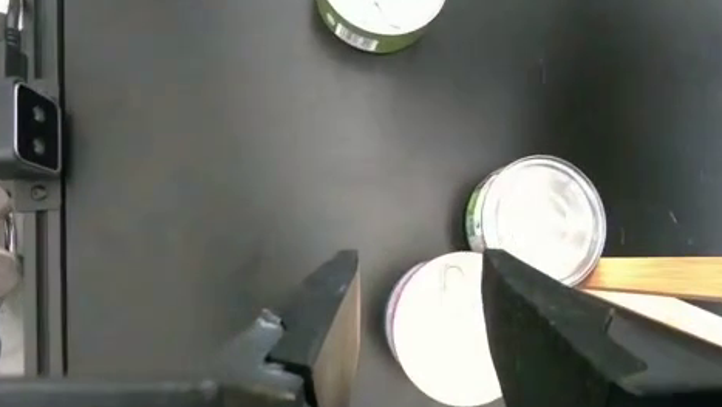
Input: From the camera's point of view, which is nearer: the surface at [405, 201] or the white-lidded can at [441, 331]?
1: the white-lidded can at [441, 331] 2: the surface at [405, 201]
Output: 1
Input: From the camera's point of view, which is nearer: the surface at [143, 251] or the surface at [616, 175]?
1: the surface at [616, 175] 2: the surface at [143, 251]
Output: 2
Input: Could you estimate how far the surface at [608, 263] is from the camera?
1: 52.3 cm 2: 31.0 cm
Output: 2
